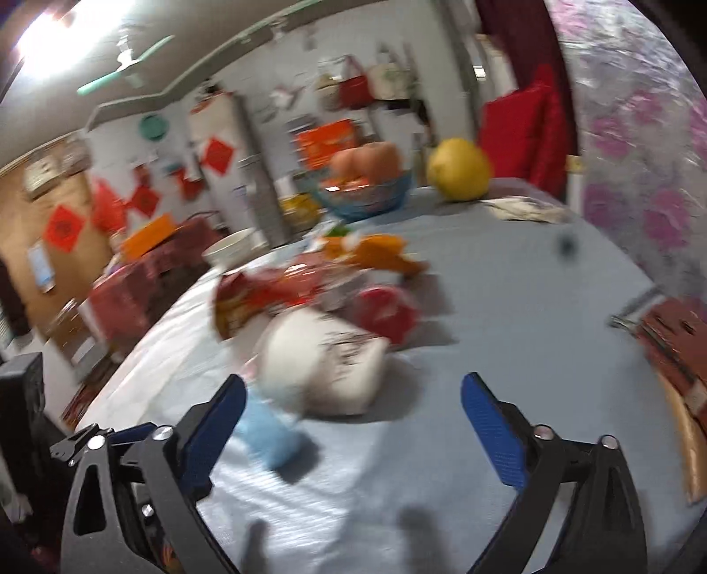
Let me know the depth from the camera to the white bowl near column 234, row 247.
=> About 47.6 cm
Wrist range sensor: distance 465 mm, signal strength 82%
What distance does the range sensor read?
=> 465 mm
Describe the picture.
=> A gripper with blue pads reaches over a cluttered grey table holding packets, a bowl of fruit and a yellow fruit, in a room with red decorations on the walls.
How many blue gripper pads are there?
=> There are two blue gripper pads.
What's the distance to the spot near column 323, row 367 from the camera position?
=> About 15.6 cm
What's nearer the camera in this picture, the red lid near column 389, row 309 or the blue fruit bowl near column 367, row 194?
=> The red lid
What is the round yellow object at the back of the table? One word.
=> Fruit
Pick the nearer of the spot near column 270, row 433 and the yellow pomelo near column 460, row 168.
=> The spot near column 270, row 433
